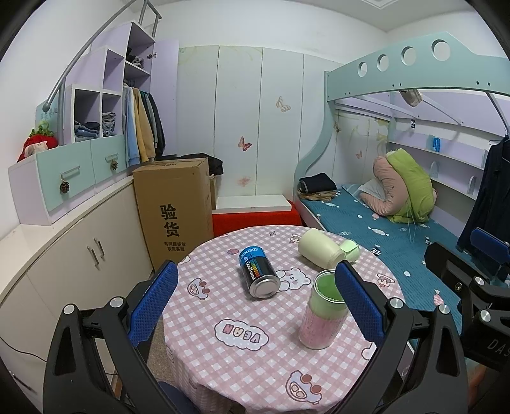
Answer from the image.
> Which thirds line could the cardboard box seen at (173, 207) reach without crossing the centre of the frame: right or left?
left
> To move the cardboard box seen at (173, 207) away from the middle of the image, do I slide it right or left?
left
